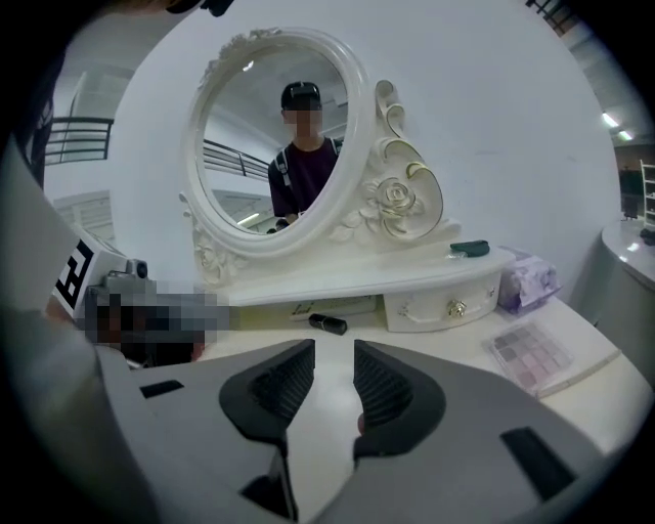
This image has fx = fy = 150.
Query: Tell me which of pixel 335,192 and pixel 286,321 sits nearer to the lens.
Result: pixel 335,192
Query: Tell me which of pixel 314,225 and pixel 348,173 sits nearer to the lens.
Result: pixel 348,173
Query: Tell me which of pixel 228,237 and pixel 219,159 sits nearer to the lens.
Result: pixel 228,237
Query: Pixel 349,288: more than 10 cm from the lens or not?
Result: Yes.
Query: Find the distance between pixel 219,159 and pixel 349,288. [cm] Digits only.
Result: 393.5
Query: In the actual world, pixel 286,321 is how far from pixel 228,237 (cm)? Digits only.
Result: 24.7
